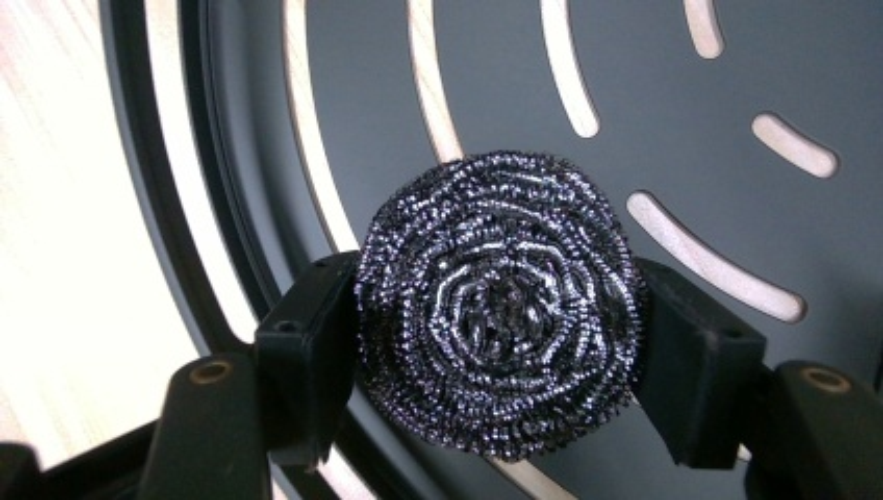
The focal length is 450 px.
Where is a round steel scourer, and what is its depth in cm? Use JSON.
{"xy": [500, 288], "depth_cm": 6.9}
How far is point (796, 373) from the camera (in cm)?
6.1
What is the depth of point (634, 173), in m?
0.132
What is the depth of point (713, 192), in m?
0.130
